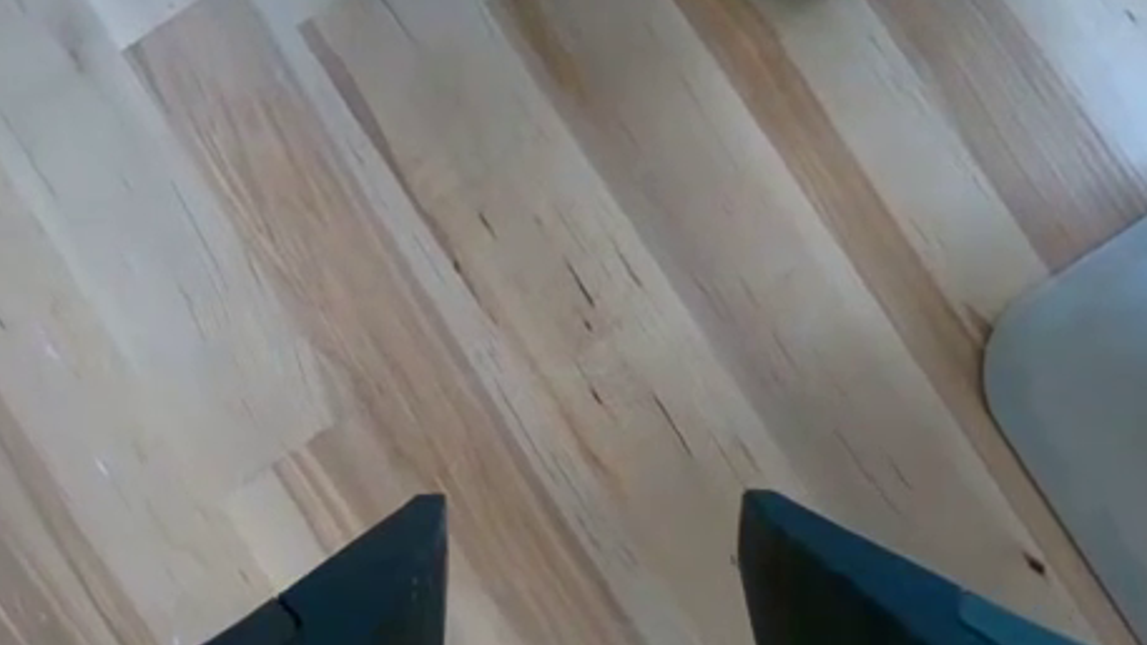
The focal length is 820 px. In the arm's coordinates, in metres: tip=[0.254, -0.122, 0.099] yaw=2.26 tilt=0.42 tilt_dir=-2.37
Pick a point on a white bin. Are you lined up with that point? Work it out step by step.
White bin: at (1113, 360)
Going straight down, the gripper lands at: (579, 480)
Gap right in the picture: about 0.104 m
Gap up in the picture: about 0.027 m
Picture right, in the arm's axes = (cos(yaw), sin(yaw)) = (cos(2.26), sin(2.26)) = (-0.636, 0.772)
Picture up, in the arm's axes = (-sin(yaw), cos(yaw)) = (-0.772, -0.636)
Move = gap right * picture right + gap up * picture up = 0.104 * (-0.636, 0.772) + 0.027 * (-0.772, -0.636) = (-0.087, 0.063) m
Goal = tip + move = (0.254, -0.122) + (-0.087, 0.063) = (0.167, -0.059) m
Distance to move = sqrt((-0.087)^2 + 0.063^2) = 0.107 m
Lined up (within 0.02 m)? 0.107 >= 0.02, so no
